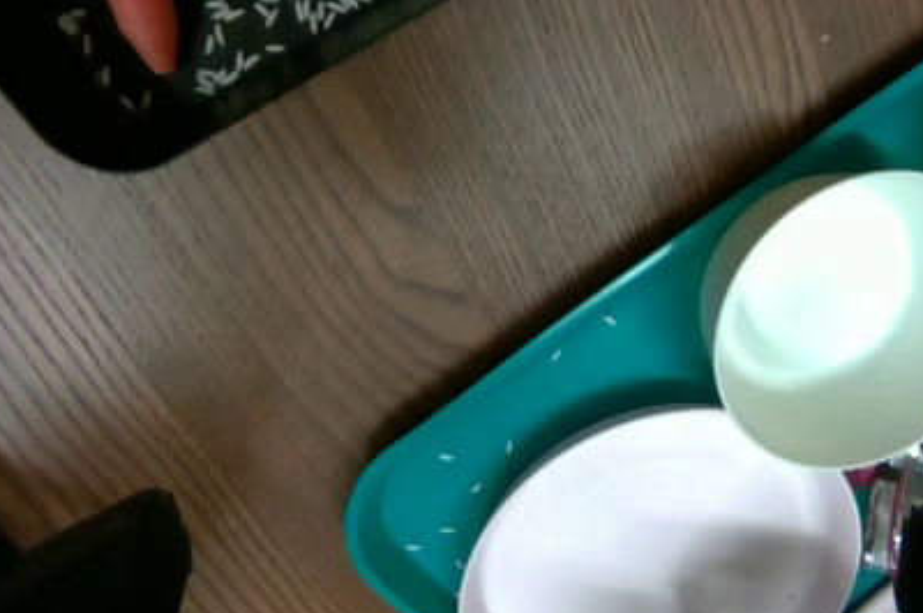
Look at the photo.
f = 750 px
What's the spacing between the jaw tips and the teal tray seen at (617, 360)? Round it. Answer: 22 centimetres
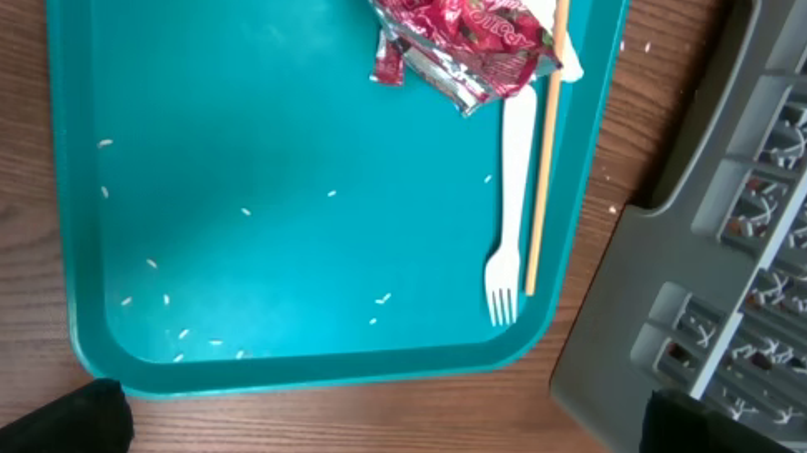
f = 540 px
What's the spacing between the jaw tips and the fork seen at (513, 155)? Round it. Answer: 26 centimetres
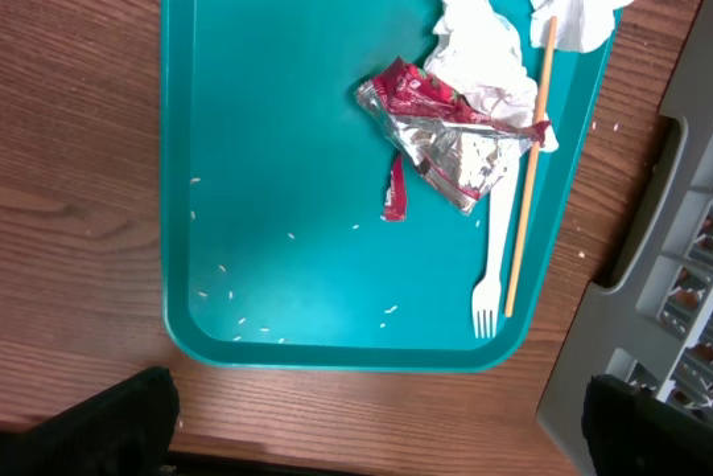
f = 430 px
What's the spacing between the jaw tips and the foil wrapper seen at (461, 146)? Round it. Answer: 23 centimetres
